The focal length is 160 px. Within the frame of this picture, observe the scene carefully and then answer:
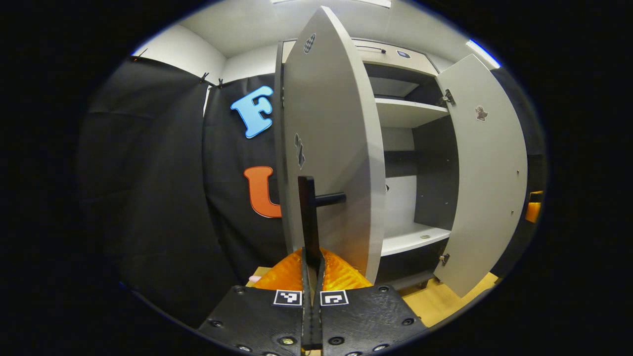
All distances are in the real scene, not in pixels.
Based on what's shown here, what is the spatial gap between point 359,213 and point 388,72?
431 mm

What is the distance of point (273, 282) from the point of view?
80 mm

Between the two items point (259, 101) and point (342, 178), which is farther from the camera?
point (259, 101)

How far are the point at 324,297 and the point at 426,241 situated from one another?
0.361 metres

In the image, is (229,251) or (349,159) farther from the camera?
(229,251)

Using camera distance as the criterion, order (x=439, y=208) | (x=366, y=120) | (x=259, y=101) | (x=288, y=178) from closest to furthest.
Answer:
(x=366, y=120)
(x=288, y=178)
(x=439, y=208)
(x=259, y=101)

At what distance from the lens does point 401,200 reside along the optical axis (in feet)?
1.718

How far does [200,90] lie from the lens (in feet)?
1.757

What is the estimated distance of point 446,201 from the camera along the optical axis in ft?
1.171

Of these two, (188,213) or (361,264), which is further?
(188,213)

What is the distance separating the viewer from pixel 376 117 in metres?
0.105

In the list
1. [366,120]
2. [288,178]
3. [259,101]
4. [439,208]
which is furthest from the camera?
[259,101]

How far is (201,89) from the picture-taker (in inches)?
21.26

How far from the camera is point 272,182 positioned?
683 millimetres

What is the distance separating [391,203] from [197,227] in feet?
2.756

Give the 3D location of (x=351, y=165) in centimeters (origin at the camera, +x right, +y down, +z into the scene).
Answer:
(3.0, -1.3, 12.5)

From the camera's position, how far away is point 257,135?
2.205 ft

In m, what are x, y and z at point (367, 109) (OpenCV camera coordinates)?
(0.040, -0.061, 0.105)

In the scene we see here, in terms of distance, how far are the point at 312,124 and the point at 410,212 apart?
55.8 cm

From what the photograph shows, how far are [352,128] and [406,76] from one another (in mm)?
416

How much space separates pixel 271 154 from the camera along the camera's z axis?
26.68 inches

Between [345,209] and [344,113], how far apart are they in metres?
0.095

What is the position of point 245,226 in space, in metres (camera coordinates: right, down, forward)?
(-0.338, 0.256, 0.691)
